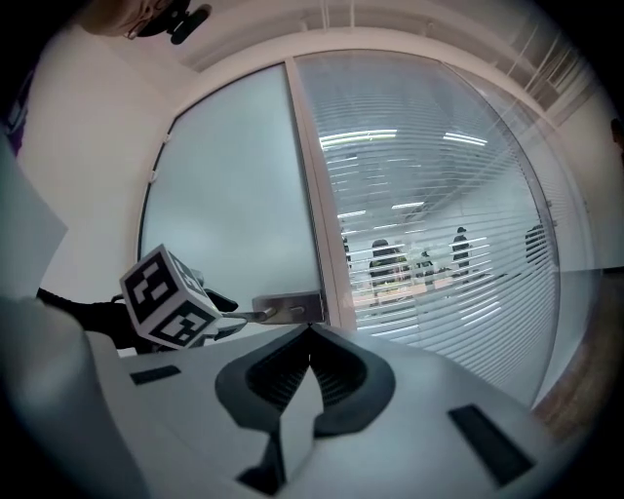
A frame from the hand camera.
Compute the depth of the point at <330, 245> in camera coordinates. About 32.5cm.
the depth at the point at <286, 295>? The camera is 34.3cm from the point at <286, 295>.
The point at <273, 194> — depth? About 39.1cm.
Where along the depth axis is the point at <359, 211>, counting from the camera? Depth: 34.0cm.
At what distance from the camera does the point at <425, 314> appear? It's 28.2cm away.
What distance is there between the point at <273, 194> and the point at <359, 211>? Estimated: 23.6cm.
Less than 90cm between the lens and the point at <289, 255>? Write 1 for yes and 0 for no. 1
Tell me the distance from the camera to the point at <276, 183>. That's 39.5cm.
